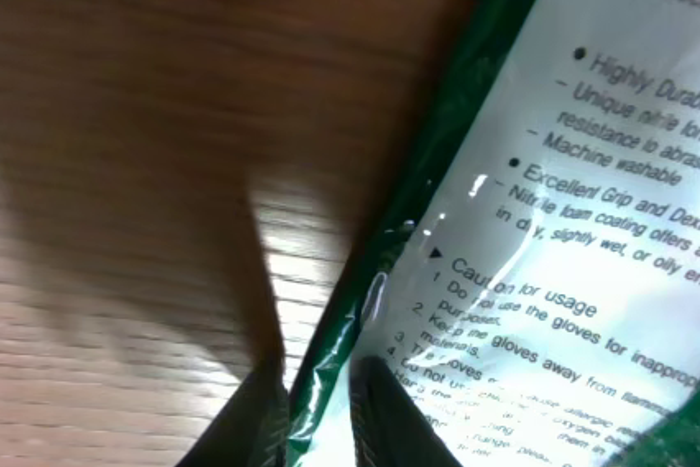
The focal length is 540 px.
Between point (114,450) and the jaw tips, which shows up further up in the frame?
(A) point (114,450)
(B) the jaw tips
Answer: (B)
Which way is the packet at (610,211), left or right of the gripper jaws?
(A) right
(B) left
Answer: (A)
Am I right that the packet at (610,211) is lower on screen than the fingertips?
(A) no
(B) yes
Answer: (A)
